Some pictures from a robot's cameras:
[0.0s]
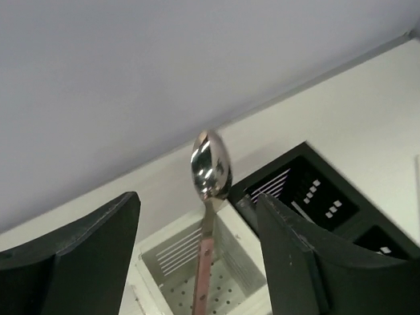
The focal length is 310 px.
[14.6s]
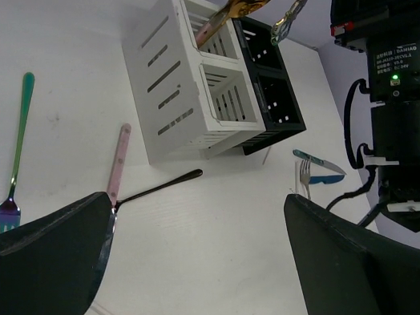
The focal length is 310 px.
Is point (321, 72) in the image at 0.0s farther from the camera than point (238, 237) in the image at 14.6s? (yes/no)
yes
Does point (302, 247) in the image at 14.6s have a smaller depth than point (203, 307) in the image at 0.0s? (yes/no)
yes
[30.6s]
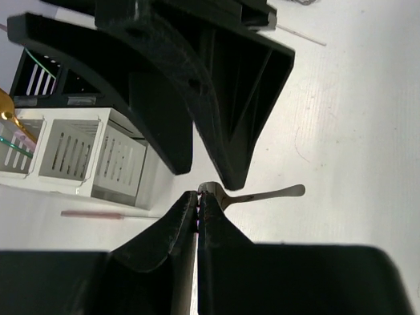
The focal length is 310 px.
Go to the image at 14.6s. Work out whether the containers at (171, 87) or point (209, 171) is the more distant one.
point (209, 171)
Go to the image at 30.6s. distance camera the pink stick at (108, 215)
482 millimeters
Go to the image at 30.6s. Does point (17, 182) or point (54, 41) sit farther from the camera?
point (17, 182)
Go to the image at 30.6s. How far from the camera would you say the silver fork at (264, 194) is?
407 millimeters
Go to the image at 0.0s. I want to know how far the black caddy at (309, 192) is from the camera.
335 millimeters
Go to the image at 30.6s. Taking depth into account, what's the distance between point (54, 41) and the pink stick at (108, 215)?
396 millimeters
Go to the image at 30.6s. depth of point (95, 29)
136 millimeters
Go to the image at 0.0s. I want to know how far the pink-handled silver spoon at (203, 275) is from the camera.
278 millimeters
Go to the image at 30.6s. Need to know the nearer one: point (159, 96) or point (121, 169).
point (159, 96)
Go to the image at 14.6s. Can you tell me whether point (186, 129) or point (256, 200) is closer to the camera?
point (186, 129)
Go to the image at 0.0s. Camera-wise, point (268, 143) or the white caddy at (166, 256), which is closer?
the white caddy at (166, 256)
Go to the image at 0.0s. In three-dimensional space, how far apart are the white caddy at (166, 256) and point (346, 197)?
174 millimeters
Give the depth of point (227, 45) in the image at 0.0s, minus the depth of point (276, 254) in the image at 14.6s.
-149 millimeters
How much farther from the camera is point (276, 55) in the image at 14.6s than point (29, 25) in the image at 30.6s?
393 millimeters
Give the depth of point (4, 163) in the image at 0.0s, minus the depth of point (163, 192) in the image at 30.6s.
-123 millimeters
